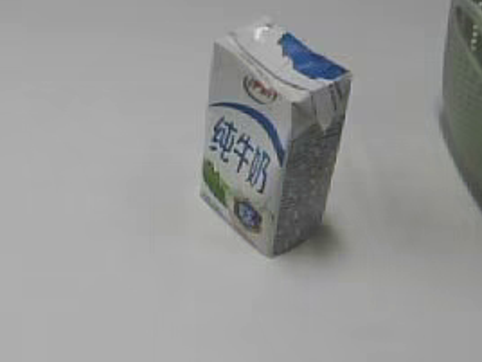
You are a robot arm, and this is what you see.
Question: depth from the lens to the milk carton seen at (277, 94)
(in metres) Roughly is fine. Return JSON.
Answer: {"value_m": 0.43}

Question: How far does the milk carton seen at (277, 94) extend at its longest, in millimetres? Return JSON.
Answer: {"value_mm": 113}

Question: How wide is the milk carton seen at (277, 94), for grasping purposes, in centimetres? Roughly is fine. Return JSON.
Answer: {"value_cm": 7}

